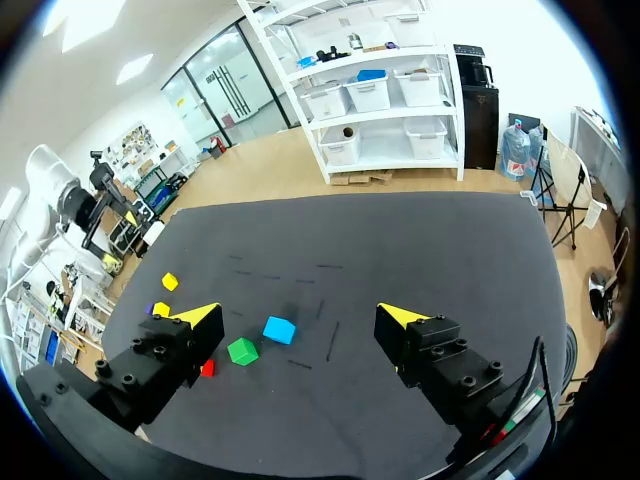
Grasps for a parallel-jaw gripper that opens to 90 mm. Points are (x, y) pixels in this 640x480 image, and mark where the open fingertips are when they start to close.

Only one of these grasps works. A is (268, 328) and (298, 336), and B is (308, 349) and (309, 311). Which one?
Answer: A

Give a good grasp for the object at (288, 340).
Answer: [[275, 351], [289, 313]]

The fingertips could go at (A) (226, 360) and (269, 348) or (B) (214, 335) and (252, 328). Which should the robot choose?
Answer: A

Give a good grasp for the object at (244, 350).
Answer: [[226, 356], [268, 347]]

